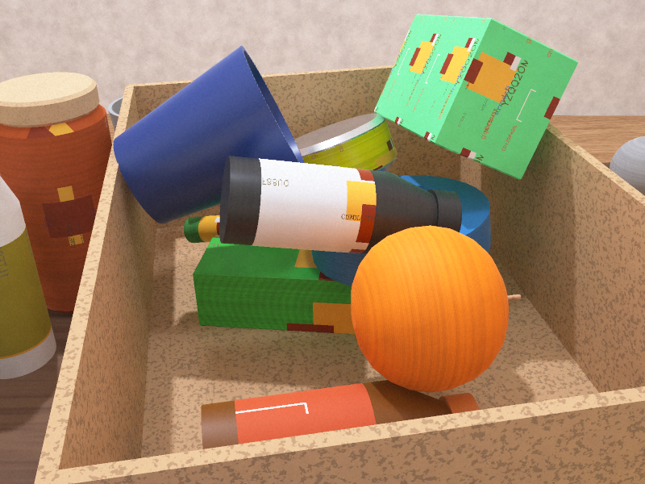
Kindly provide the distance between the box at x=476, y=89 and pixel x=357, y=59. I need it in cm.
About 259.3 cm.

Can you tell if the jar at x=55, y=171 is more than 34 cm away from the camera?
yes

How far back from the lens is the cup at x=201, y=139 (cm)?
Around 38.2 cm.

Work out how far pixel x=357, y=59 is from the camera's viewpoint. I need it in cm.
It's about 289.8 cm away.

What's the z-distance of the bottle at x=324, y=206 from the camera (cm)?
That's 34.8 cm.

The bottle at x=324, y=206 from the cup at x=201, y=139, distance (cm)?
Best guess: 8.3 cm.

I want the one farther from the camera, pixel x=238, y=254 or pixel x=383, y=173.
It's pixel x=238, y=254.

